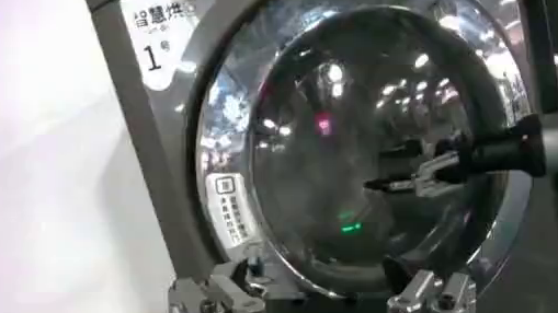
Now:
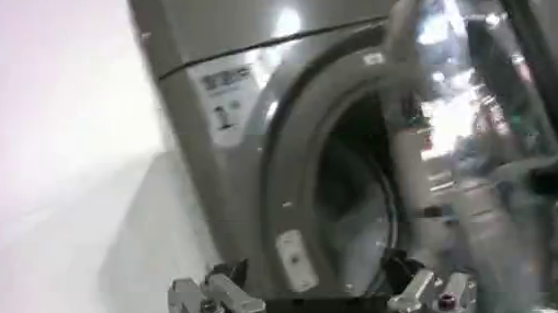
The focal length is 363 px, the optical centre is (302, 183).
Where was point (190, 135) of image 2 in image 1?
[122, 73]
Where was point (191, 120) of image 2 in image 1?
[123, 59]
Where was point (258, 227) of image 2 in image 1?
[185, 171]
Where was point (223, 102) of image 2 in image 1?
[154, 41]
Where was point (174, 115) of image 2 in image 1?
[108, 51]
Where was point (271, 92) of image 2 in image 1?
[206, 33]
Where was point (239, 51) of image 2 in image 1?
out of view
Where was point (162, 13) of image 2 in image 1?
out of view
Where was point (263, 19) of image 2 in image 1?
out of view
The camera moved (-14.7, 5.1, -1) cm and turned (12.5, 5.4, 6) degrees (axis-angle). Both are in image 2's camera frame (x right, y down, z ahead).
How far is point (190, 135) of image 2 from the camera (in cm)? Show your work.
Match in image 1: (122, 73)
Lens distortion: small
With the camera's turn undone = (122, 73) rotated by (-12.5, -5.4, -6) degrees = (78, 173)
Disparity in x = 78 - 190 = -112 px
Pixels from centre = 78 - 302 = -224 px
Depth = (focal length · move right - pixels from centre · move ahead) / disparity = (363 · (-14.7) - (-224) · (-1)) / (-112) = (-5336.1 - 224) / (-112) = -5560.1 / (-112) = 49.6 cm
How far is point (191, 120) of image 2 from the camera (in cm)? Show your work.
Match in image 1: (123, 59)
Lens distortion: small
With the camera's turn undone = (123, 59) rotated by (-12.5, -5.4, -6) degrees = (79, 159)
Disparity in x = 79 - 191 = -112 px
Pixels from centre = 79 - 302 = -223 px
Depth = (focal length · move right - pixels from centre · move ahead) / disparity = (363 · (-14.7) - (-223) · (-1)) / (-112) = (-5336.1 - 223) / (-112) = -5559.1 / (-112) = 49.6 cm
